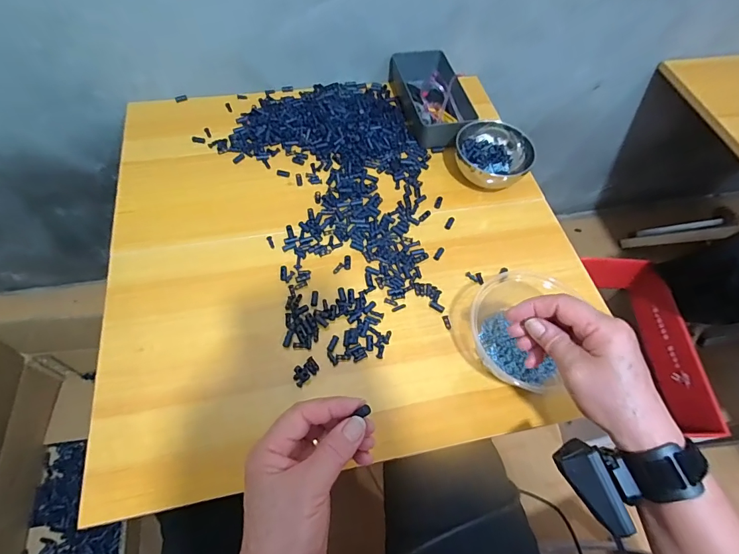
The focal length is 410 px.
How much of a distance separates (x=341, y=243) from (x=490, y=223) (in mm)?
209

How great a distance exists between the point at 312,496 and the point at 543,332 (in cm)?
23.6

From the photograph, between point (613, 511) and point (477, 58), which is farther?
point (477, 58)

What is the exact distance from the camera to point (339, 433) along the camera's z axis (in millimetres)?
300

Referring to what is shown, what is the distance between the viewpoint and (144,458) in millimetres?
381

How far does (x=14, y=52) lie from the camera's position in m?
0.543

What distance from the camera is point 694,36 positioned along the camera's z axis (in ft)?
2.529

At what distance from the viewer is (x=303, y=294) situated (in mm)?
487

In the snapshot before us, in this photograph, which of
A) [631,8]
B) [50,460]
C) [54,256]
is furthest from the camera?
[54,256]

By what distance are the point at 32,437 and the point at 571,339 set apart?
3.126 feet

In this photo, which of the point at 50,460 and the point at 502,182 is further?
the point at 50,460

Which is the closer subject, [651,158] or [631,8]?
[631,8]

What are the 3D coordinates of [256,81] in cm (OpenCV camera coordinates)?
(-18.7, -32.1, 66.4)

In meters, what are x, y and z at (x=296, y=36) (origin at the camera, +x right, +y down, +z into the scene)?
(-0.116, -0.383, 0.644)

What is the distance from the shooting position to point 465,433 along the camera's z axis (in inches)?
16.91

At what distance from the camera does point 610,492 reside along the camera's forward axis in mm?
319

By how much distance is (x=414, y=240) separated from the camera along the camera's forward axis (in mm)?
542

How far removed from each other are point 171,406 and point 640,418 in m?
0.419

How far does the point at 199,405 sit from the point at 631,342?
395 millimetres

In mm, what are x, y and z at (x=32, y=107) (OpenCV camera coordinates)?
(-508, -256, 601)

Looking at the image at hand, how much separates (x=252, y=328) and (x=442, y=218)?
291 millimetres

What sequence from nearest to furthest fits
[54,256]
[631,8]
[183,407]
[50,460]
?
[183,407] → [631,8] → [50,460] → [54,256]

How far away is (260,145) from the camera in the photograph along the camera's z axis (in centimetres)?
60.2
